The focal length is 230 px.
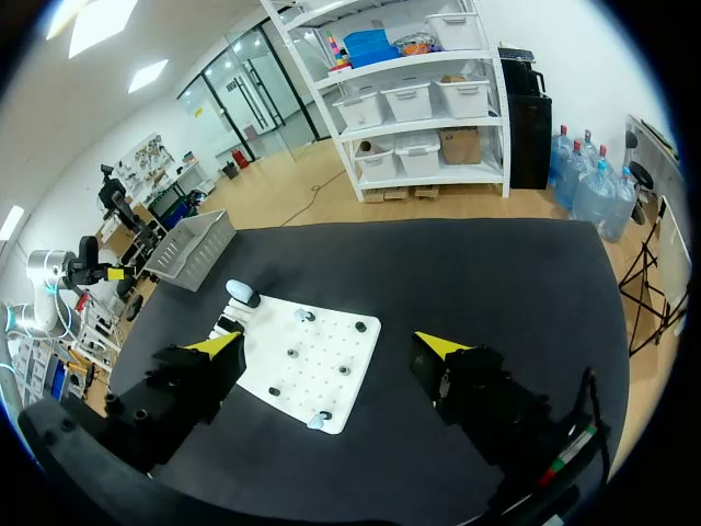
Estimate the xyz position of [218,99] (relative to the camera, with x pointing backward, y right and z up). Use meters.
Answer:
(-3.154, -2.186, 2.904)

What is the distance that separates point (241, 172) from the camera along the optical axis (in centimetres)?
396.8

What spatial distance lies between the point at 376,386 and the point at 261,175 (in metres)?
3.57

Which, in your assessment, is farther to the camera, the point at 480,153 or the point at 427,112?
the point at 480,153

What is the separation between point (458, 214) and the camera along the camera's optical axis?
136.1cm

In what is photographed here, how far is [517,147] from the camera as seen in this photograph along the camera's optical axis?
1.03 m

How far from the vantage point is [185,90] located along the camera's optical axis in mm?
2948

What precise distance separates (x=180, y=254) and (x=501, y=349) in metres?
0.93

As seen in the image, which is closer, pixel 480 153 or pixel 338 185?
pixel 480 153

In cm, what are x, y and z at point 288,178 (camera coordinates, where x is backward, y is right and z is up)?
(-278.3, -60.6, 98.3)

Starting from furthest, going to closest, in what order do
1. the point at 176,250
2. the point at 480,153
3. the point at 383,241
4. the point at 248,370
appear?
the point at 480,153
the point at 176,250
the point at 383,241
the point at 248,370

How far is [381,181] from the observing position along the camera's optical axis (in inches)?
64.95

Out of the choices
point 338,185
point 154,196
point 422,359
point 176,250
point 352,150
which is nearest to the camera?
point 422,359

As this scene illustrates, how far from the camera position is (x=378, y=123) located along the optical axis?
1.31 metres

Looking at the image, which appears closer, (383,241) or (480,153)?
(383,241)

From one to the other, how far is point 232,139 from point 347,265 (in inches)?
183.74

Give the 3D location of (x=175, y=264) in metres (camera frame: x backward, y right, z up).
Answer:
(-0.678, -0.569, -0.032)

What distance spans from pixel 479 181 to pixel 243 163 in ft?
13.83

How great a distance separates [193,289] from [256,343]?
0.30m

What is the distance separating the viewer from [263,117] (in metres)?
3.40

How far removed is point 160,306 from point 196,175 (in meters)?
4.41

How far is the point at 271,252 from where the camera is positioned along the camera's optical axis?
19.32 inches

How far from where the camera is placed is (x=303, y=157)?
3.14 metres
